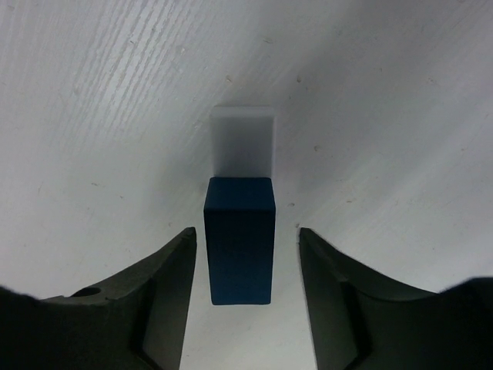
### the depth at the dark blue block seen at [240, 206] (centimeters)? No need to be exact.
Roughly 13 centimeters.

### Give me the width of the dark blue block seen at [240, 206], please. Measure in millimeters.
Somewhere near 29 millimeters.

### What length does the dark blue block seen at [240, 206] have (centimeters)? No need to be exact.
I'd say 6 centimeters.

